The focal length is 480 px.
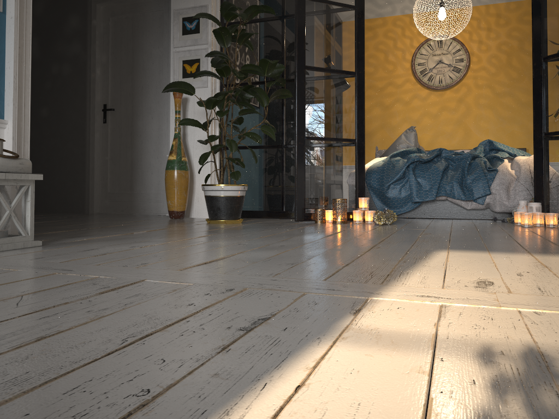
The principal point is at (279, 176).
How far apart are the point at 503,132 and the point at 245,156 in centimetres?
357

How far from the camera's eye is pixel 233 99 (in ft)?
11.9

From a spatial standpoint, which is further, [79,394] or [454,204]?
[454,204]

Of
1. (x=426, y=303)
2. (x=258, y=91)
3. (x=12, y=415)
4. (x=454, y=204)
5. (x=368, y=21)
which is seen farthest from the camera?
(x=368, y=21)

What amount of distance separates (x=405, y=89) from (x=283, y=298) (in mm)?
5808

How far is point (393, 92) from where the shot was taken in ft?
21.5

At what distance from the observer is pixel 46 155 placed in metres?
5.31

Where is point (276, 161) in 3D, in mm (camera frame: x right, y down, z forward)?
(-27, -135, 4271)

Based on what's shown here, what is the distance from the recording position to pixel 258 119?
434cm

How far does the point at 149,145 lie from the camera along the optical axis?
5.00 metres

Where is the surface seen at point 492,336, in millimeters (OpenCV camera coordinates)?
(370, 279, 839)

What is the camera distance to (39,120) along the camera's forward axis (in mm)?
5357

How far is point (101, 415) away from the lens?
55 cm

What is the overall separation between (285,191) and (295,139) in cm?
66

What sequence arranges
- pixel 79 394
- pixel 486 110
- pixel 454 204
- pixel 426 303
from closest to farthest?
pixel 79 394 → pixel 426 303 → pixel 454 204 → pixel 486 110

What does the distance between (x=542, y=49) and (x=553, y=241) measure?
180 cm

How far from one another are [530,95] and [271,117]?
363cm

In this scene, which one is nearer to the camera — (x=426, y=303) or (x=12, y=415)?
(x=12, y=415)

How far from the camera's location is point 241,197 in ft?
12.0

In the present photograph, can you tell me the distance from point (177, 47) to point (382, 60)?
3.21m

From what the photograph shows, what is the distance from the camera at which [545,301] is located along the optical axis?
1091 millimetres

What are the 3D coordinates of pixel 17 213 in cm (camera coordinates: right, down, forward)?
(-114, 16, 210)

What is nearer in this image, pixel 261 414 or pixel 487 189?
pixel 261 414
